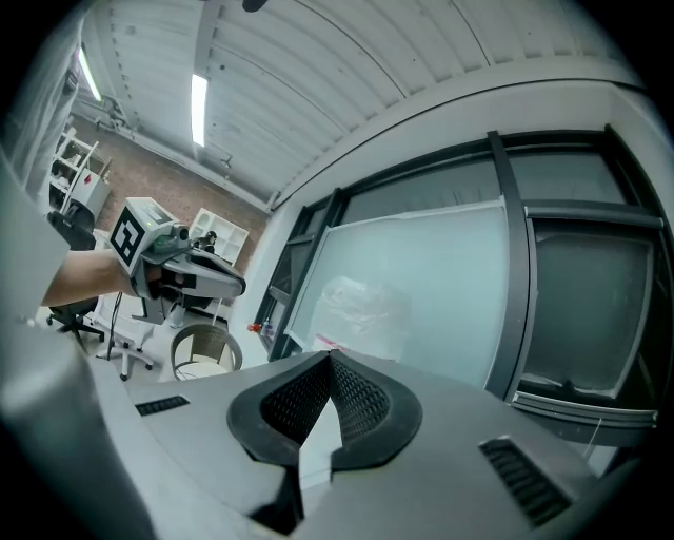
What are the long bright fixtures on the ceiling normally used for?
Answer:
Lighting the room
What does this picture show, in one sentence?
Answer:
It shows a wide-angle view from a gripper in a room with big dark-framed windows, while a person's arm on the left reaches in with a similar-looking handheld device.
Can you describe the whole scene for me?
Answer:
This is a fisheye view of an indoor workspace with a pale ribbed ceiling, strip lights and large dark-framed windows. A gripper with black textured fingers fills the foreground, and on the left an arm reaches in with another gripper-like device carrying a black-and-white square marker. Chairs and white shelves stand in the background.
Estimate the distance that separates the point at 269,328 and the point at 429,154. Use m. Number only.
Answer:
2.69
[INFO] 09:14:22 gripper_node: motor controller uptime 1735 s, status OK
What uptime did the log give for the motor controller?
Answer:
1735 s
